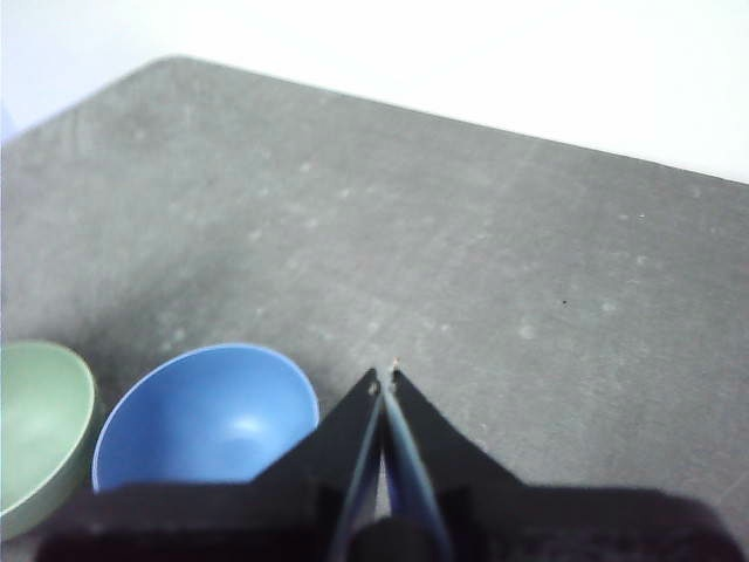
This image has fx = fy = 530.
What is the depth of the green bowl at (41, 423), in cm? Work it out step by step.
Actual span ≈ 13.1 cm
Opposite edges: (47, 515), (50, 342)
Apparent span = √((50 − 47)² + (515 − 342)²) = 173 px
Depth = focal length × actual span ÷ apparent span = 530 × 13.1 ÷ 173 = 40.1 cm
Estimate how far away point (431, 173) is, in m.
0.692
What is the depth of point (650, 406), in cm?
44.3
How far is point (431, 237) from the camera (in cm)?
60.5
